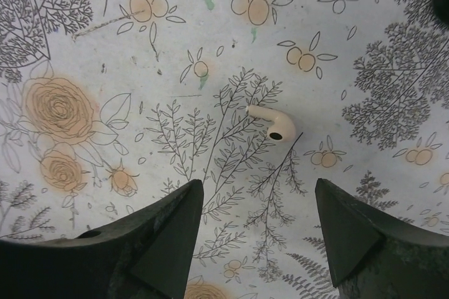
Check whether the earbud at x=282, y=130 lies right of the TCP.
Yes.
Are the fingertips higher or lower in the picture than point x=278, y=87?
In the picture, the fingertips appear lower than point x=278, y=87.
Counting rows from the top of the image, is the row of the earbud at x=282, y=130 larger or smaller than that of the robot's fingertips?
The row number is smaller for the earbud at x=282, y=130.
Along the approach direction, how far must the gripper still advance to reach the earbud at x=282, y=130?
1.1 inches in the pointing direction.
